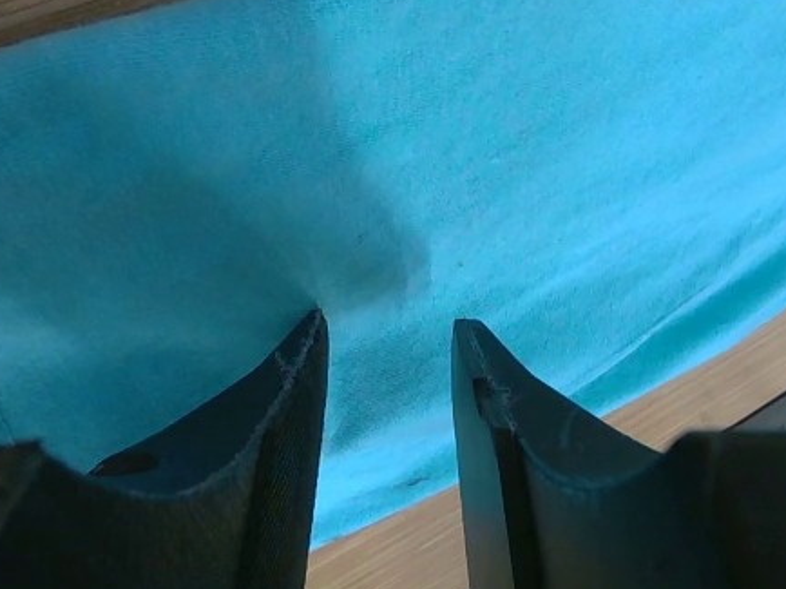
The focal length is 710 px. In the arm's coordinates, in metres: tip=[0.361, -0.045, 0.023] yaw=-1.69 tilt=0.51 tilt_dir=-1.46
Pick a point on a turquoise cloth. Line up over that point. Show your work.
Turquoise cloth: at (598, 127)
Where the gripper would land: (373, 297)
Offset right in the image ≈ 0.055 m
Offset up in the image ≈ 0.028 m
Image right, in the arm's axes = (cos(yaw), sin(yaw)) = (cos(-1.69), sin(-1.69)) = (-0.119, -0.993)
Image up, in the arm's axes = (-sin(yaw), cos(yaw)) = (0.993, -0.119)
Move = offset right * image right + offset up * image up = 0.055 * (-0.119, -0.993) + 0.028 * (0.993, -0.119) = (0.021, -0.058) m
Target = tip + move = (0.361, -0.045) + (0.021, -0.058) = (0.382, -0.103) m
Distance to move = sqrt(0.021^2 + (-0.058)^2) = 0.062 m
Lined up before moving (within 0.02 m)? 0.062 >= 0.02, so no
